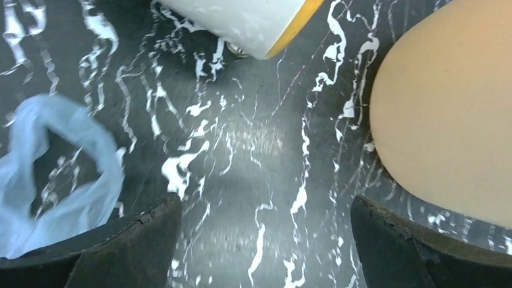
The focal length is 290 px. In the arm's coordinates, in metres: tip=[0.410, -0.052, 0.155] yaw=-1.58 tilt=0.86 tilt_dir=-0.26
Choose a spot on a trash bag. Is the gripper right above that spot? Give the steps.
Trash bag: pixel (21, 232)
Where the gripper would land: (227, 176)
Error right in the picture ≈ -0.159 m
Error up in the picture ≈ -0.036 m
Picture right, in the arm's axes = (cos(yaw), sin(yaw)) = (cos(-1.58), sin(-1.58)) = (-0.009, -1.000)
Picture up, in the arm's axes = (-sin(yaw), cos(yaw)) = (1.000, -0.009)
Move = error right · picture right + error up · picture up = -0.159 · (-0.009, -1.000) + (-0.036) · (1.000, -0.009) = (-0.035, 0.159) m
Target = tip + move = (0.410, -0.052) + (-0.035, 0.159) = (0.375, 0.107) m
Length of the move = √((-0.035)² + 0.159²) = 0.163 m
Lined up (within 0.02 m)? 0.163 ≥ 0.02, so no
